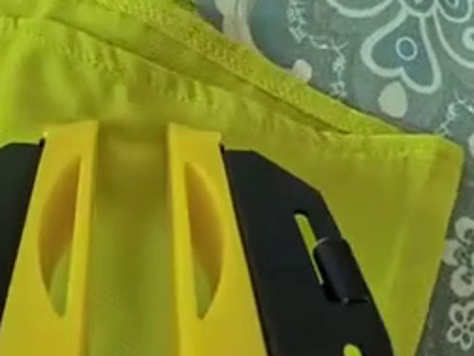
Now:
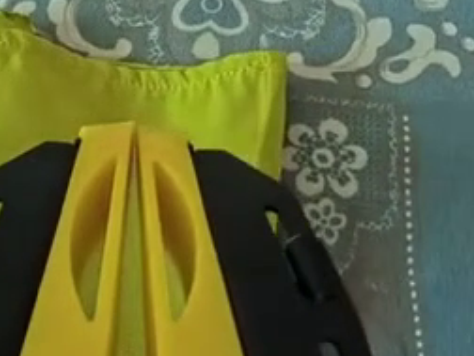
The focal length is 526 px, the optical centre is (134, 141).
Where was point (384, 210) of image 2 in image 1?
out of view
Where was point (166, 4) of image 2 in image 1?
[357, 32]
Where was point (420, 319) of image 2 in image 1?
out of view
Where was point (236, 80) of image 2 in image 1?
[421, 152]
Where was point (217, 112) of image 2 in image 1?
[395, 183]
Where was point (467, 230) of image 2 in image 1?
out of view
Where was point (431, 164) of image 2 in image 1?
out of view
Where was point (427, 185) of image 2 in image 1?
out of view
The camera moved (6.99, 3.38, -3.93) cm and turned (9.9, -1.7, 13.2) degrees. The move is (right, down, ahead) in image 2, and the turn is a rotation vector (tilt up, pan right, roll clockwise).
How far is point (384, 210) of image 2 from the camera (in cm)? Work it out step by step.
Match in image 1: out of view, so can't triangulate
Depth ≈ 18.5 cm
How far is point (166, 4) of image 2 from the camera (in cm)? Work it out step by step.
Match in image 1: (357, 32)
Lens distortion: too large to triangulate
Depth ≈ 23.5 cm
